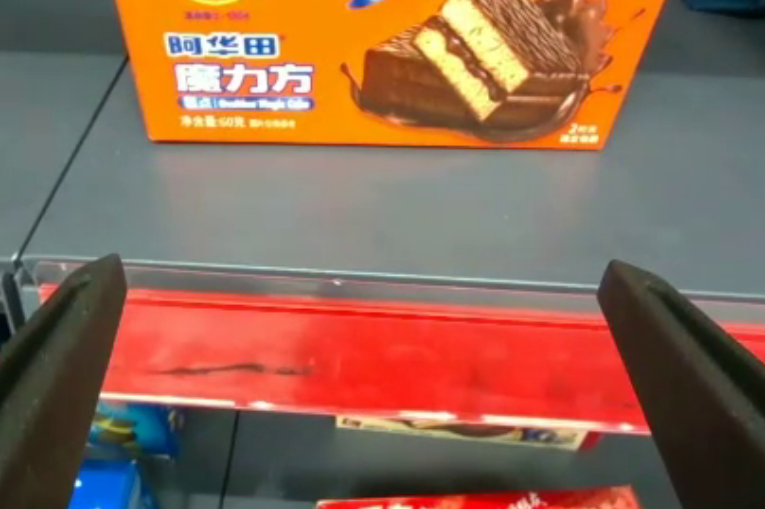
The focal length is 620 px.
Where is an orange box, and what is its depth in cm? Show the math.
Position in the image: (381, 42)
Edges: (127, 52), (642, 52)
Span in the image = 642 − 127 = 515 px
Physical span ≈ 17.4 cm
Depth = focal length × physical span / span in the image = 620 × 17.4 / 515 = 20.9 cm
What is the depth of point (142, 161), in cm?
23.1
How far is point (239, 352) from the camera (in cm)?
20.3
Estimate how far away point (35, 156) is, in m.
0.23
